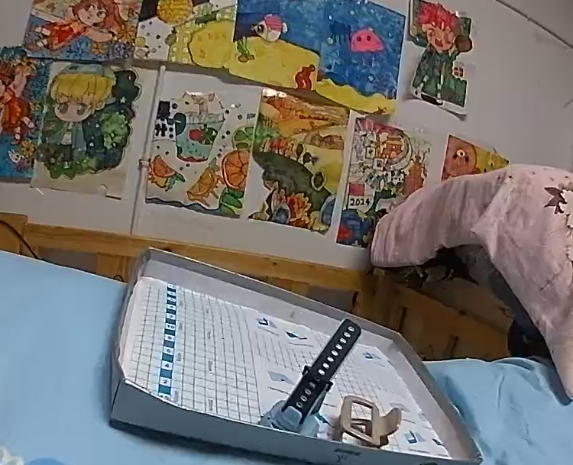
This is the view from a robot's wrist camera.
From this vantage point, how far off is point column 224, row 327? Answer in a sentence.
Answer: It's about 0.472 meters away.
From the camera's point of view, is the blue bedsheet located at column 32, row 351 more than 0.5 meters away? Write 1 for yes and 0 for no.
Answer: 0
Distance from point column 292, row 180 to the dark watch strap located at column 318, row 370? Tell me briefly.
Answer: Estimated: 0.997 meters.
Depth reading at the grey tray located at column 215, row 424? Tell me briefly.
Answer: Roughly 0.302 meters.
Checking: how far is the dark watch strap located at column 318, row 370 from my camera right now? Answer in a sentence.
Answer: That's 0.333 meters.
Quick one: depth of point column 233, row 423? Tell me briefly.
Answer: Close to 0.305 meters.
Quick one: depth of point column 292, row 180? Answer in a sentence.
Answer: It's about 1.300 meters away.
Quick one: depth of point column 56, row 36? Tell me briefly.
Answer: 1.099 meters.
